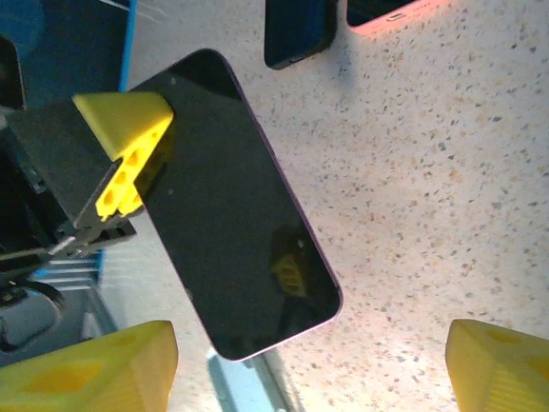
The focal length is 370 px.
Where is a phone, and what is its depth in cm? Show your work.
Location: (261, 284)
Edge pixels: (158, 75), (287, 338)
Size in the image = √((287 - 158)² + (338 - 75)²) = 293 px
True size ≈ 14.3 cm
Depth = focal length × true size / size in the image = 370 × 14.3 / 293 = 18.1 cm
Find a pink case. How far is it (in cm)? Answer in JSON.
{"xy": [420, 8], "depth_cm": 19.6}
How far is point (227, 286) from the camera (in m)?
0.180
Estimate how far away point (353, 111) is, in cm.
23.4
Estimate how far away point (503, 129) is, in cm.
16.5
